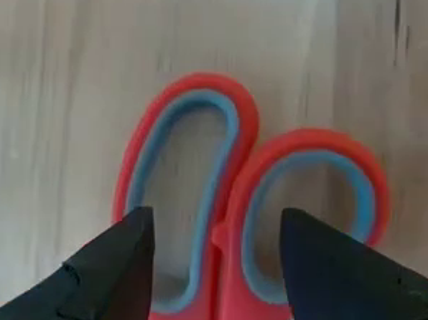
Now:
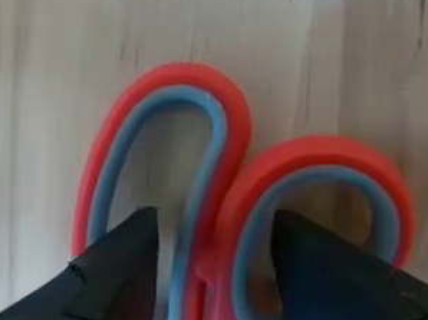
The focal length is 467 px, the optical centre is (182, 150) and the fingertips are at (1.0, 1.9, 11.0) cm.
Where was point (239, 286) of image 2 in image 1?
[247, 252]
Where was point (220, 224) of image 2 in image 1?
[235, 201]
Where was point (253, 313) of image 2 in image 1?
[260, 276]
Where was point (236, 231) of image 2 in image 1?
[248, 206]
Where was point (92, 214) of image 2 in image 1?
[129, 197]
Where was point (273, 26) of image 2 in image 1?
[279, 44]
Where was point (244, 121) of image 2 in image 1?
[253, 118]
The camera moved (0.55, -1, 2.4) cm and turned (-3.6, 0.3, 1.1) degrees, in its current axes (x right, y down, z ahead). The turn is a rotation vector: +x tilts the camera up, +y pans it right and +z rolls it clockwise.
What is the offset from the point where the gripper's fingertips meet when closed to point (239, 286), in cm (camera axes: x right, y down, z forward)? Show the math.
In image 1: (247, 252)
Lens distortion: small
With the camera's turn undone = (247, 252) rotated by (3.6, -0.3, -1.1) degrees = (245, 220)
Shift in y = 220 - 286 = -66 px
Pixels from centre = 220 - 150 = 70 px
Depth = (focal length * move down - pixels from centre * move ahead) / shift = (467 * (-1) - 70 * 2.4) / (-66) = (-467 - 168) / (-66) = -635 / (-66) = 9.6 cm
Right of the camera = (x - centre x) * depth / focal length = (239 - 182) * 9.6 / 467 = 1.2 cm
Down from the camera = (y - centre y) * depth / focal length = (286 - 150) * 9.6 / 467 = 2.8 cm
Offset = (right, down, depth) - fingertips = (1.2, 2.8, 9.6) - (1.0, 1.9, 11.0) = (0.2, 0.9, -1.4) cm
Between the fingers? yes
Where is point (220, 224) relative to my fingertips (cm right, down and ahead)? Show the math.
In image 1: (235, 201)
Lens distortion: small
With the camera's turn undone = (235, 201) rotated by (3.6, -0.3, -1.1) degrees = (233, 170)
Shift in y = 170 - 224 = -54 px
Pixels from centre = 170 - 150 = 20 px
Depth = (focal length * move down - pixels from centre * move ahead) / shift = (467 * (-1) - 20 * 2.4) / (-54) = (-467 - 48) / (-54) = -515 / (-54) = 9.5 cm
Right of the camera = (x - centre x) * depth / focal length = (220 - 182) * 9.5 / 467 = 0.8 cm
Down from the camera = (y - centre y) * depth / focal length = (224 - 150) * 9.5 / 467 = 1.5 cm
Offset = (right, down, depth) - fingertips = (0.8, 1.5, 9.5) - (1.0, 1.9, 11.0) = (-0.2, -0.4, -1.5) cm
Between the fingers? yes
